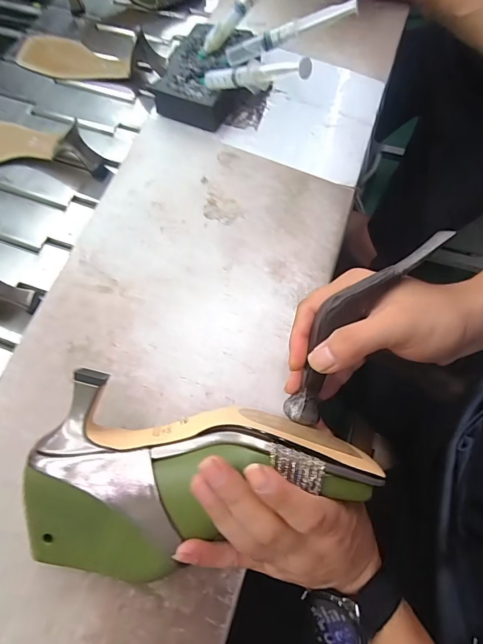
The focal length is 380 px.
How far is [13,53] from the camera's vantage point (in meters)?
0.572

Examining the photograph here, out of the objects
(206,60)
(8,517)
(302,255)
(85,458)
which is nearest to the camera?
(85,458)

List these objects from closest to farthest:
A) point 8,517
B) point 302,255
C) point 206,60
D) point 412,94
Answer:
point 8,517
point 302,255
point 206,60
point 412,94

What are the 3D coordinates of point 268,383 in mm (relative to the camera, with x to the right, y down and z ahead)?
(23, 54, 328)

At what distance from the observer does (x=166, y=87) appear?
1.350ft

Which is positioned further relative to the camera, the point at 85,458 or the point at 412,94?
the point at 412,94

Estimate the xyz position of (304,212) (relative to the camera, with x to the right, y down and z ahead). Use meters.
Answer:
(0.065, -0.113, 0.391)

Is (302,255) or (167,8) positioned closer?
(302,255)

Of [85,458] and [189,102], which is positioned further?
[189,102]

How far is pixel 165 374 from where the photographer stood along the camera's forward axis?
1.089ft

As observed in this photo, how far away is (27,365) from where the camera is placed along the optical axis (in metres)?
0.332

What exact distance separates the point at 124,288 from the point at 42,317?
77mm

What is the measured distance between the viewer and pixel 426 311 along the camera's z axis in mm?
246

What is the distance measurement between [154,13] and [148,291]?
0.529 m

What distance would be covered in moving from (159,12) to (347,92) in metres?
0.369

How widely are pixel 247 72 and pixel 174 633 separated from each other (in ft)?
1.522

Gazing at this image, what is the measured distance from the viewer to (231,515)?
0.220 meters

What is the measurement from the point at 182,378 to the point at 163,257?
0.402 feet

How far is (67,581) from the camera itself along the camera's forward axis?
0.274 metres

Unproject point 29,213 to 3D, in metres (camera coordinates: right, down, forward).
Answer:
(-0.260, -0.132, 0.463)

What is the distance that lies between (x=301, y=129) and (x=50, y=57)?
1.351ft

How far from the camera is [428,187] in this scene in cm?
73.1

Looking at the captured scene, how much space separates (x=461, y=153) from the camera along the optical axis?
67.5cm
